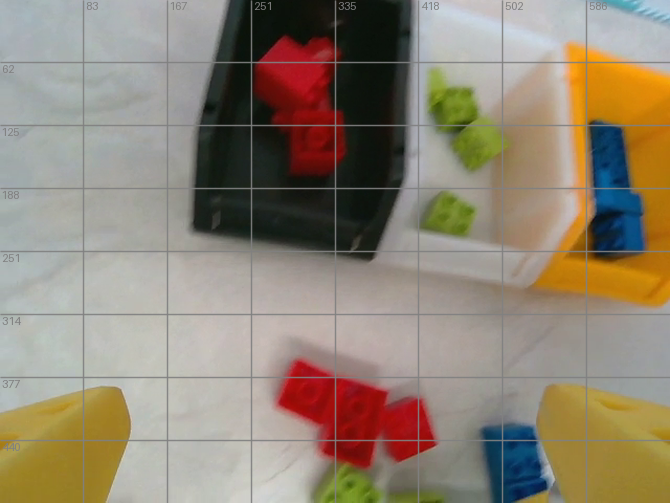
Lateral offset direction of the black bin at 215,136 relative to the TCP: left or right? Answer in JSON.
{"value": "left"}
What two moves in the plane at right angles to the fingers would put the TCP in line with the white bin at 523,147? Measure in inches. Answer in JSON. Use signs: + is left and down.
{"left_in": -6.0, "down_in": -0.3}
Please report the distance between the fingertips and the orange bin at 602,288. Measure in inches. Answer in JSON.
{"value_in": 11.8}
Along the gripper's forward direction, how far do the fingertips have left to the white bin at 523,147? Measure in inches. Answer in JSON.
{"value_in": 10.0}
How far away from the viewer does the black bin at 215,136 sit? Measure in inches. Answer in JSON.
{"value_in": 9.2}
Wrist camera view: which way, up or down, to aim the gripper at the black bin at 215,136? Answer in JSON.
{"value": "up"}
